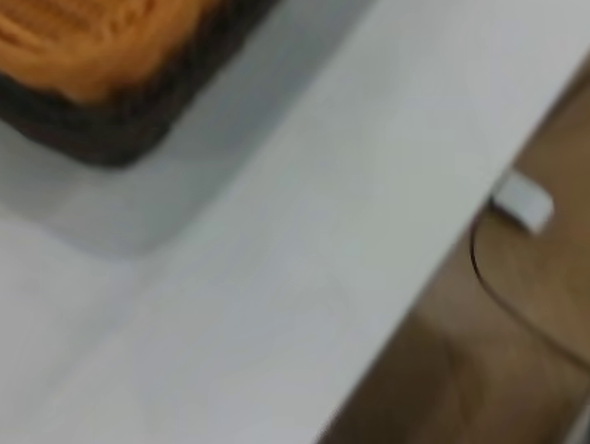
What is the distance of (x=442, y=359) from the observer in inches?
51.91

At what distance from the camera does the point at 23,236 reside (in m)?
0.407

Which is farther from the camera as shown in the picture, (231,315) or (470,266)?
(470,266)

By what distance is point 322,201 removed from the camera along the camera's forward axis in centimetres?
41.3

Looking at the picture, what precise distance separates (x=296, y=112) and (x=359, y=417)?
0.923m

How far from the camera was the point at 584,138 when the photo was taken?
1510mm

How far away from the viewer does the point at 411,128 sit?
0.428m

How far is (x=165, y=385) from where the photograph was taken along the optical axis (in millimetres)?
384

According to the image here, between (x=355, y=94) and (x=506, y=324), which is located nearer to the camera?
(x=355, y=94)

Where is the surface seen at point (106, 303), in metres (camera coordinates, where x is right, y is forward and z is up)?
(-0.084, 0.396, -0.036)

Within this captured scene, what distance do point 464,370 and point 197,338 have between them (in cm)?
98.8

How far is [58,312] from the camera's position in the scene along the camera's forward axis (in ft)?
1.296

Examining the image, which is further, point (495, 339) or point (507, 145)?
point (495, 339)

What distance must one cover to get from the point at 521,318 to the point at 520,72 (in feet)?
3.188

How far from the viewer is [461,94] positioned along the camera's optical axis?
1.438ft

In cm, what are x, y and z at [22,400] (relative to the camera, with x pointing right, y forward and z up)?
(-11.6, 38.2, -7.6)

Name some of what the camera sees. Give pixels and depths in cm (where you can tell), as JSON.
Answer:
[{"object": "small white block", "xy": [523, 203], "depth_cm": 140.9}, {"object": "thin cable", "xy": [504, 301]}]

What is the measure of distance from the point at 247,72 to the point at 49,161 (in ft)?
0.339
